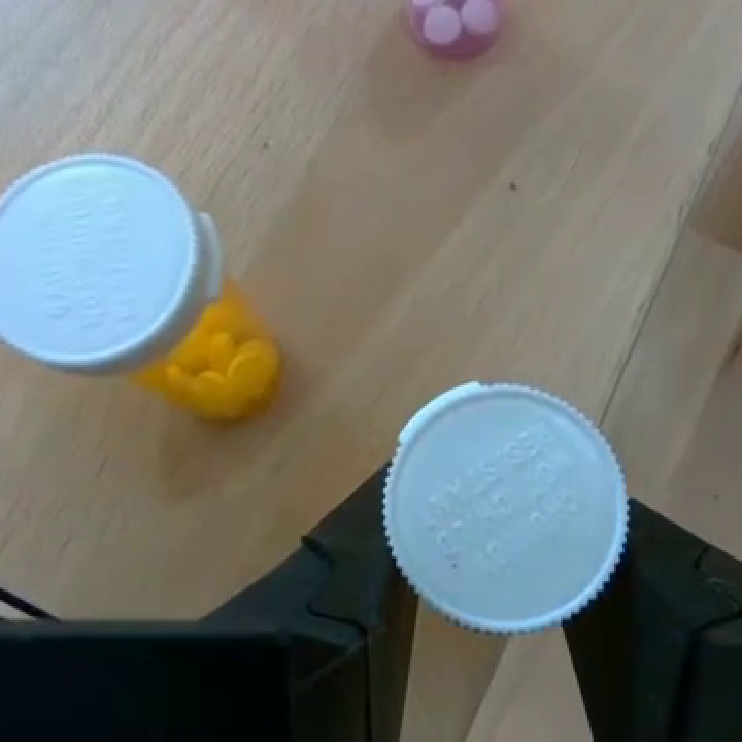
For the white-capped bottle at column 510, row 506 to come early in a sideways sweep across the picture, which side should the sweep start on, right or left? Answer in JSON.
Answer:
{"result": "right"}
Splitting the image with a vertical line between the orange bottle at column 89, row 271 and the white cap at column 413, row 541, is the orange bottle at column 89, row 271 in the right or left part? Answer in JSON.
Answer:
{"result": "left"}
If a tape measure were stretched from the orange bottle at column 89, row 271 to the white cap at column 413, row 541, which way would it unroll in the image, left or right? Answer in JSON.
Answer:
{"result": "right"}
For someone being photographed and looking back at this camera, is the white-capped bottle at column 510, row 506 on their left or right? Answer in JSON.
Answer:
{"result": "left"}
